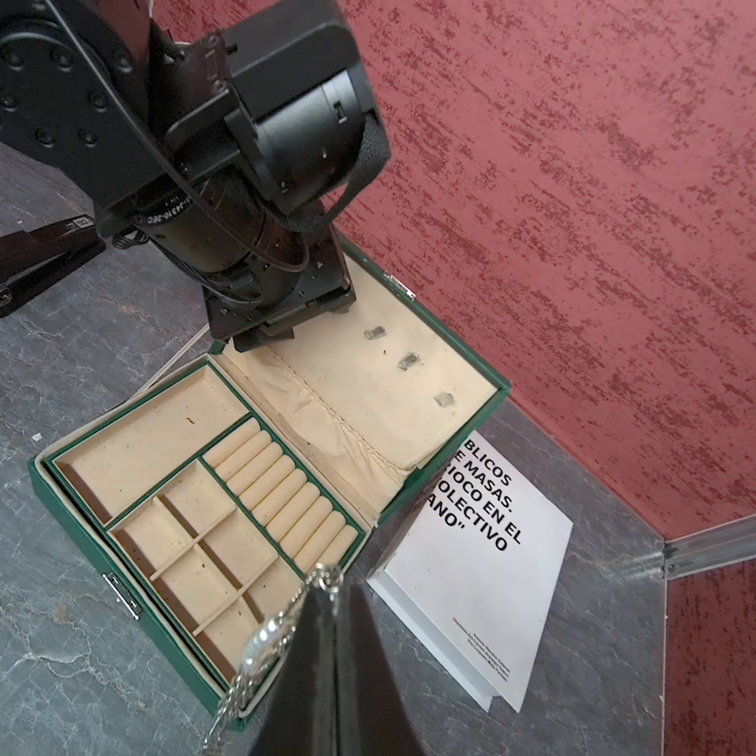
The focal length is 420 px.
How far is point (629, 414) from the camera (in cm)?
60.5
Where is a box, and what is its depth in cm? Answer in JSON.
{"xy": [238, 479], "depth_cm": 36.7}
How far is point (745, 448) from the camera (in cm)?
54.4
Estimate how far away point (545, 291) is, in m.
0.588
